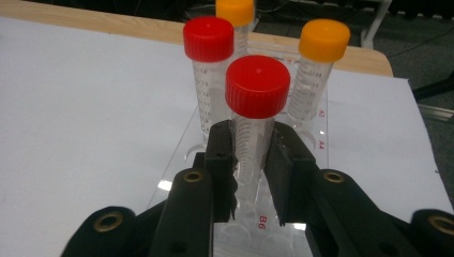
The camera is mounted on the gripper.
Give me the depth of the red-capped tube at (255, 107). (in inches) Close to 2.4 in.
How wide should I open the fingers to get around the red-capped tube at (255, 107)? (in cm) 1.6 cm or so.
